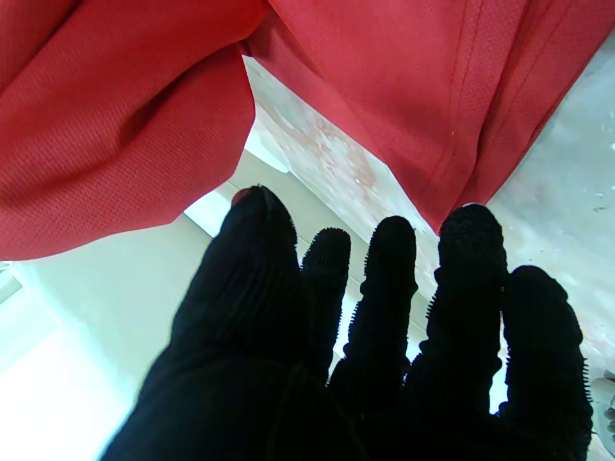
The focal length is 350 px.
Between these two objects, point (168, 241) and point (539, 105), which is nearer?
point (539, 105)

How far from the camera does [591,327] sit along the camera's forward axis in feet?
0.643

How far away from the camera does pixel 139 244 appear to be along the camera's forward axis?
540 mm

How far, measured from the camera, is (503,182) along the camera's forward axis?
0.562 feet

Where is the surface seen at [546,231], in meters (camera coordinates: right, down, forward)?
(0.124, 0.000, 0.172)

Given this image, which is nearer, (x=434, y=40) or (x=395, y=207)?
(x=434, y=40)

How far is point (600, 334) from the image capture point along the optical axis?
0.194 m

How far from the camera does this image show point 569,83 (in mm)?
114

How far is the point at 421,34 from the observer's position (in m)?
0.145

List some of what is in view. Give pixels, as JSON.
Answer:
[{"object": "shirt", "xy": [111, 129]}]

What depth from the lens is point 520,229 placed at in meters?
0.188

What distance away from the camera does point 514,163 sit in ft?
0.517

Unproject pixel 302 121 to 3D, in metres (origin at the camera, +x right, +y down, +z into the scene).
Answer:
(-0.004, -0.099, 0.322)

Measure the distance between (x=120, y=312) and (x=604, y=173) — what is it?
53.9 centimetres

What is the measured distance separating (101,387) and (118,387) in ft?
0.078

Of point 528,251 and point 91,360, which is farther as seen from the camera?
point 91,360

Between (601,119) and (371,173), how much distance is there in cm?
17.8

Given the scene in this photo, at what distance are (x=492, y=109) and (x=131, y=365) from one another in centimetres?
49.5
